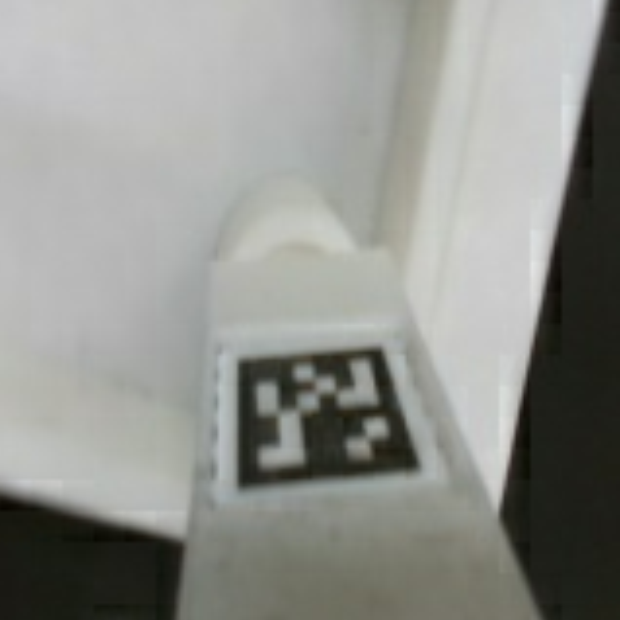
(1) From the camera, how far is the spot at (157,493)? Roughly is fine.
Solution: about 12 cm
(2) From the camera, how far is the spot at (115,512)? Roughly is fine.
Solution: about 12 cm
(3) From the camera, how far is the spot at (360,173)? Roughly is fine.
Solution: about 14 cm
